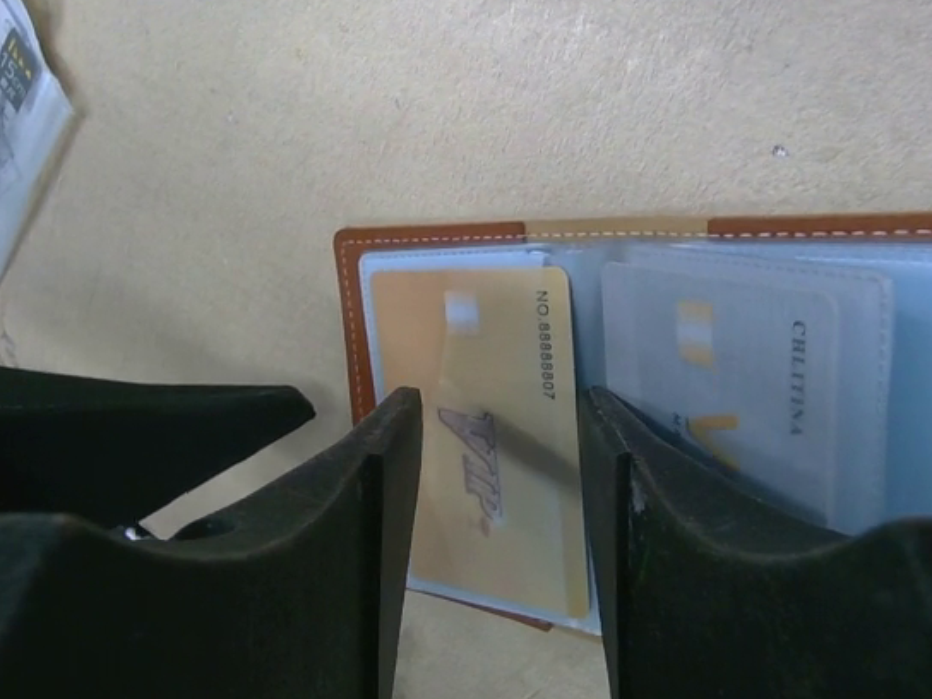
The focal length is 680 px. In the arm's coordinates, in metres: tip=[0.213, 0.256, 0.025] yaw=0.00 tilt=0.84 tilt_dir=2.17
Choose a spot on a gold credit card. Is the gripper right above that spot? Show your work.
Gold credit card: pixel (480, 338)
Spot straight below the gripper: (512, 394)
Gap right in the image ≈ -0.008 m
Gap up in the image ≈ 0.012 m
Image right, in the arm's axes = (cos(yaw), sin(yaw)) = (cos(0.00), sin(0.00)) = (1.000, 0.000)
Image up, in the arm's axes = (-sin(yaw), cos(yaw)) = (0.000, 1.000)
Move = gap right × image right + gap up × image up = -0.008 × (1.000, 0.000) + 0.012 × (0.000, 1.000) = (-0.008, 0.012) m
Goal = tip + move = (0.213, 0.256) + (-0.008, 0.012) = (0.205, 0.268) m
Distance to move = √((-0.008)² + 0.012²) = 0.014 m
Lined up (within 0.02 m)? 0.014 < 0.02, so yes
